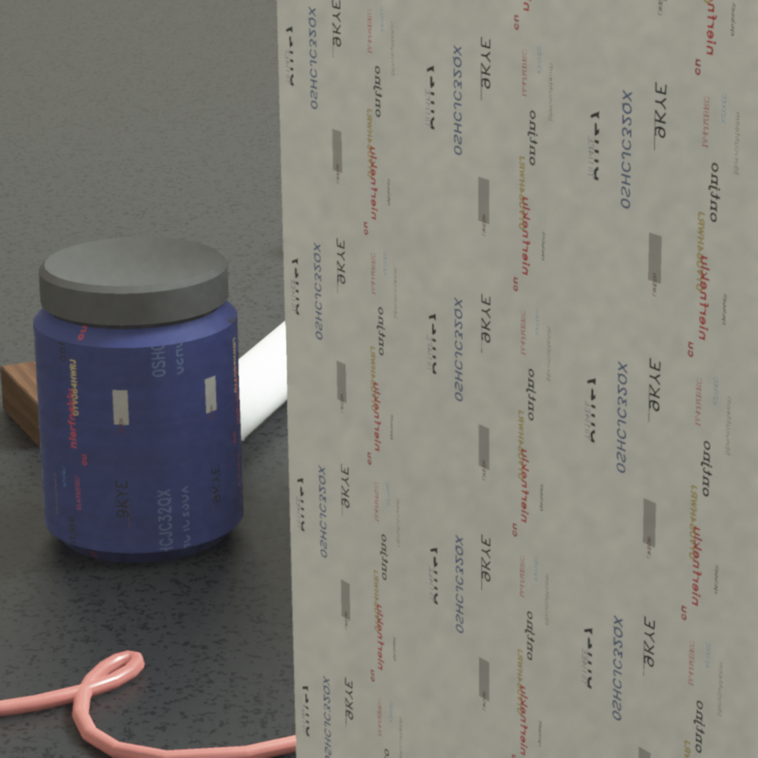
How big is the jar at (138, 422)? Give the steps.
Real size ≈ 11.5 cm
Opposite edges: (132, 237), (143, 562)
Apparent size = √((143 − 132)² + (562 − 237)²) = 325 px
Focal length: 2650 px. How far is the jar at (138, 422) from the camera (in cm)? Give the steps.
Depth = focal length × real size / apparent size = 2650 × 11.5 / 325 = 93.8 cm
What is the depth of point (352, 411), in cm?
67.5
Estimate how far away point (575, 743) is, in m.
0.622
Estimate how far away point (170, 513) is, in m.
0.902
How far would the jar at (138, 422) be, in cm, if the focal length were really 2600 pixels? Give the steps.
Depth = focal length × real size / apparent size = 2600 × 11.5 / 325 = 92.0 cm
